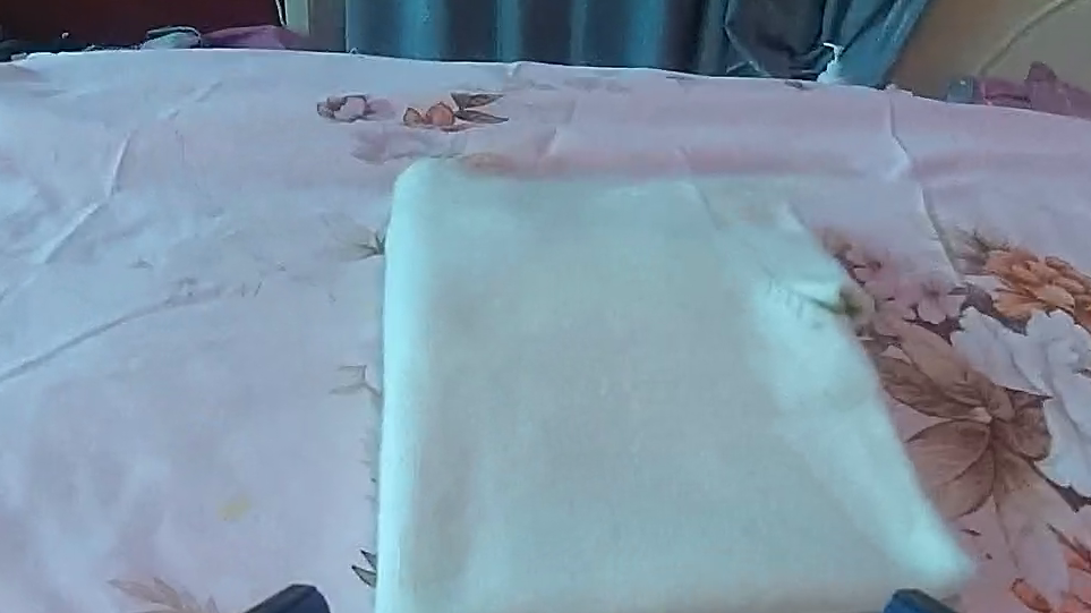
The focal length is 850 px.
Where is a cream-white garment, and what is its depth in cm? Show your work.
Pixel: (631, 409)
Edge pixels: (381, 417), (898, 432)
Size in pixels = √((898 - 381)² + (432 - 417)²) = 517 px
Actual size ≈ 17.7 cm
Distance from the camera = focal length × actual size / size in pixels = 850 × 17.7 / 517 = 29.1 cm
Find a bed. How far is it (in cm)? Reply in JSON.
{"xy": [8, 307], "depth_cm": 34.4}
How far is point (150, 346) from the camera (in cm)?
33.1
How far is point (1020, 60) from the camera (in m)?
1.603
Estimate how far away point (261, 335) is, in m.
0.344
